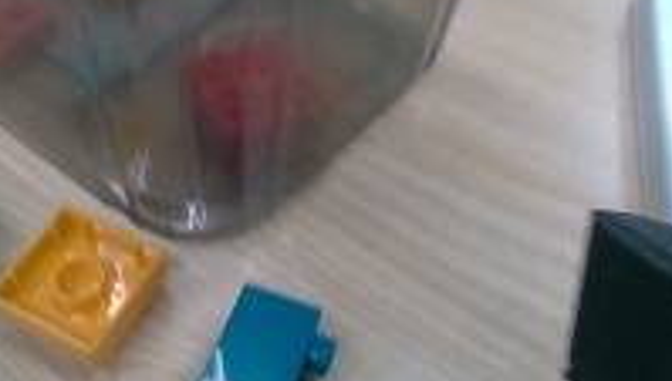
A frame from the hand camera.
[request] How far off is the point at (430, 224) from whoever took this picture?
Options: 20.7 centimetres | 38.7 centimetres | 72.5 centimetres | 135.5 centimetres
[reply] 20.7 centimetres
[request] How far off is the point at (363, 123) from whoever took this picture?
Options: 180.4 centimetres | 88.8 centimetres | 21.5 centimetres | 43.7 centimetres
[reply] 21.5 centimetres
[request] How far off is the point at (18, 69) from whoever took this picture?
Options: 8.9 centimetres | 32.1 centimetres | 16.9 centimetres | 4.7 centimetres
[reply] 16.9 centimetres
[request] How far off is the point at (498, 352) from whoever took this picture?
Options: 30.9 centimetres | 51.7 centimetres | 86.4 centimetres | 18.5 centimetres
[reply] 18.5 centimetres
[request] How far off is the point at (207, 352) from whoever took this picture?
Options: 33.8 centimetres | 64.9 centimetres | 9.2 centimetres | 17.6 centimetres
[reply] 17.6 centimetres
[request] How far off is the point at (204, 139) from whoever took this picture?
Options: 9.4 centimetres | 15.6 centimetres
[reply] 15.6 centimetres
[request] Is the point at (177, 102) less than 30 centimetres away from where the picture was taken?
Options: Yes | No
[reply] Yes
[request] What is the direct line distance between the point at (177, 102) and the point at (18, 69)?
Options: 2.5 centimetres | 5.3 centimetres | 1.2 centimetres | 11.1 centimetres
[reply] 5.3 centimetres
